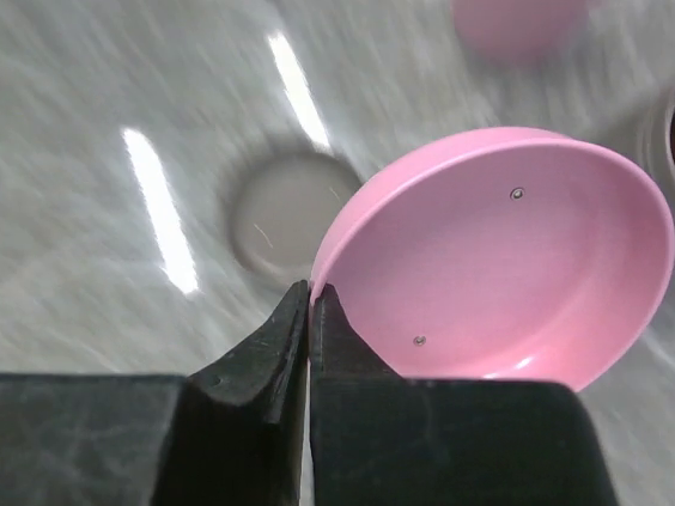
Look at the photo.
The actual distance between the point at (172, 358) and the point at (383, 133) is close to 24.2 cm.
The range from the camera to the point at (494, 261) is 15.9 cm.
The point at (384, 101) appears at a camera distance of 38.4 cm.
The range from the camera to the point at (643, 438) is 34.8 cm.
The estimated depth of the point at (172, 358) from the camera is 35.9 cm.
